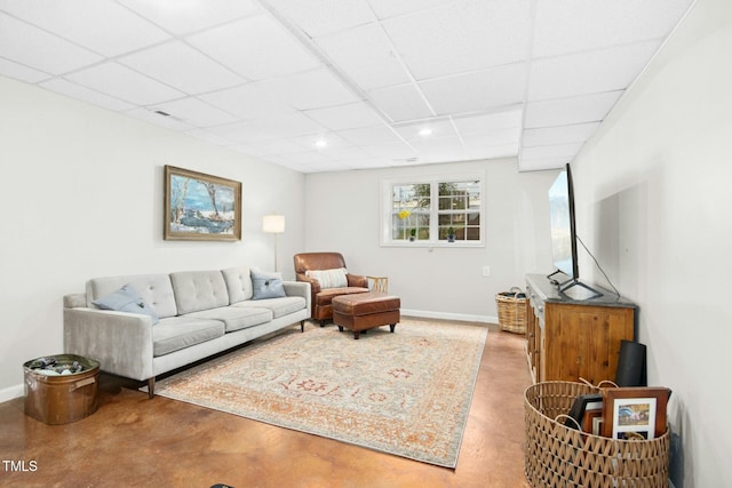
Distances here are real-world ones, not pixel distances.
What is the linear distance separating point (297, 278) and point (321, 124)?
242 centimetres

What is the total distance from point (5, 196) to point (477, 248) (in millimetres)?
5178

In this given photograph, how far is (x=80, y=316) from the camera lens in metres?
2.93

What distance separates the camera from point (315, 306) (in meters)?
5.01

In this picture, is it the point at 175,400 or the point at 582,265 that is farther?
the point at 582,265

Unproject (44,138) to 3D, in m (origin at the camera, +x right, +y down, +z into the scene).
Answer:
(-2.60, -0.85, 2.94)

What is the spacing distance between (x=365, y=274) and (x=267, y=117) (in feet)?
10.9

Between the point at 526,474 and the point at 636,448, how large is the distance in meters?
0.54

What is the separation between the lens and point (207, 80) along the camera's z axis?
9.02 ft

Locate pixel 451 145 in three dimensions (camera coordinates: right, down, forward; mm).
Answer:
(1075, -1241, 4590)

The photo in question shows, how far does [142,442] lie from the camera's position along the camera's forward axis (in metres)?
2.13

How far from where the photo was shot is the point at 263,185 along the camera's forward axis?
217 inches

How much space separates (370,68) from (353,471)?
2.45 meters

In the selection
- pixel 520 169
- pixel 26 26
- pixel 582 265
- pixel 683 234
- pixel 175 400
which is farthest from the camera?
pixel 520 169

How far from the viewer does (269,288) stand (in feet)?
15.2

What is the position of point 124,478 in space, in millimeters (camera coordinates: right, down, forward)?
(-1205, 1168, 1812)

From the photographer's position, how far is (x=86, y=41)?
2.23 metres

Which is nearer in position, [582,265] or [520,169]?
[582,265]

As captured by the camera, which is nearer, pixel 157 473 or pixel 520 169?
pixel 157 473

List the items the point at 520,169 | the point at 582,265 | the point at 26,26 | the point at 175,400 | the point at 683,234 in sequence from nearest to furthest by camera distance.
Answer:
the point at 683,234
the point at 26,26
the point at 175,400
the point at 582,265
the point at 520,169

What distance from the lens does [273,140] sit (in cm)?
436

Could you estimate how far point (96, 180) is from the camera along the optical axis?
332 centimetres

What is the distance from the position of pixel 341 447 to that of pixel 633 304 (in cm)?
190
